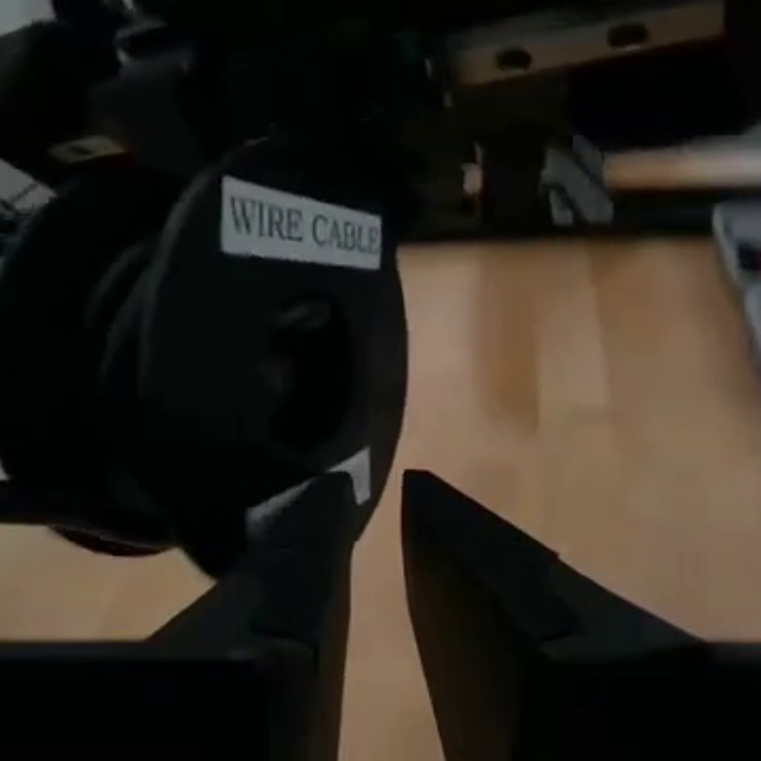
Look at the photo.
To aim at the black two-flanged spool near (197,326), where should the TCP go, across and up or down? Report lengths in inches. Left by 1.0 inches, up by 1.1 inches.
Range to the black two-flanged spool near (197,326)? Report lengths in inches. 3.9 inches.
